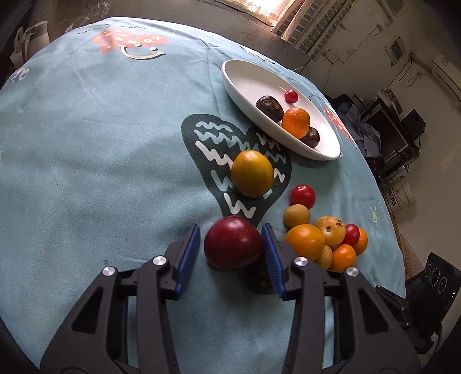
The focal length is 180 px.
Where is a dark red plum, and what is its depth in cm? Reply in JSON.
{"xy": [232, 243], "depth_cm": 9.9}
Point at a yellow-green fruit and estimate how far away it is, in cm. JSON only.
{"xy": [252, 173], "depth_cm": 14.3}
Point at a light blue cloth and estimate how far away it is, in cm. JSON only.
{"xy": [101, 144], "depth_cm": 11.3}
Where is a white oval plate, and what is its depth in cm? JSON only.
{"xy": [248, 79], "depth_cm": 29.6}
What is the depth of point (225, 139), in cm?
17.8
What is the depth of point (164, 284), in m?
0.065
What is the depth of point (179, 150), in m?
0.147
